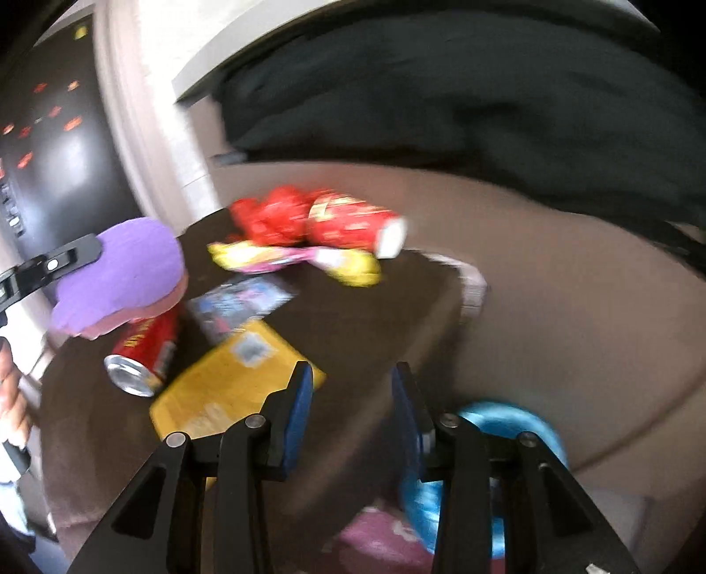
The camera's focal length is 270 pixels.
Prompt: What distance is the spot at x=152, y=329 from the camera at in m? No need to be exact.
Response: 0.20 m

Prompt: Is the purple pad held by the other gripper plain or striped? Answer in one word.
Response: Plain

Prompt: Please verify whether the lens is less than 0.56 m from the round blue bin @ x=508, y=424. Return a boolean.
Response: True

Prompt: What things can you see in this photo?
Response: There are crumpled wrappers, a red can, a flat yellow packet, a purple pad, a round blue container and black gripper jaws.

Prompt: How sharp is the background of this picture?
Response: Soft and blurry

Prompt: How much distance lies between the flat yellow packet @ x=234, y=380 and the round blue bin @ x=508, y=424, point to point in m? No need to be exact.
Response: 0.39 m

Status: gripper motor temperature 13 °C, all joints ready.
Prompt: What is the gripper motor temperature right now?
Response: The gripper motor temperature is 13 °C.

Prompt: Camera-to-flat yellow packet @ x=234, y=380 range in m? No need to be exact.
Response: 0.20 m

